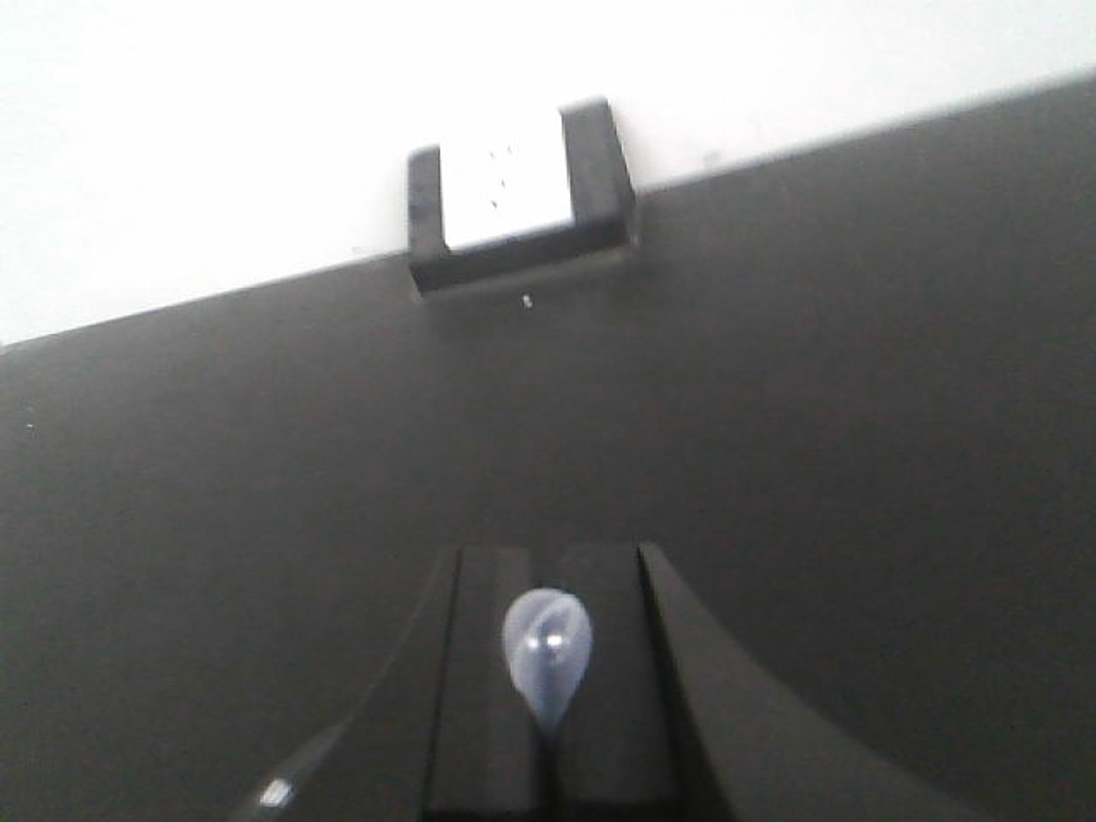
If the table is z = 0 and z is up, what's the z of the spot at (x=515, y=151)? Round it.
6 cm

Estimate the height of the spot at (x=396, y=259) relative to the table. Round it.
0 cm

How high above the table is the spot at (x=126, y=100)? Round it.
15 cm

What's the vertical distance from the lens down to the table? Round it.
22 cm

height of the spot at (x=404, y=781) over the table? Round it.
16 cm

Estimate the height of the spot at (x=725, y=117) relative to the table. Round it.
4 cm

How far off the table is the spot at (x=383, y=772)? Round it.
16 cm

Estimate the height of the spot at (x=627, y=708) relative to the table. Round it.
14 cm

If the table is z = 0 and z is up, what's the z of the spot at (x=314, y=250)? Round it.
2 cm

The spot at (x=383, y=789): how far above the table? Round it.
16 cm

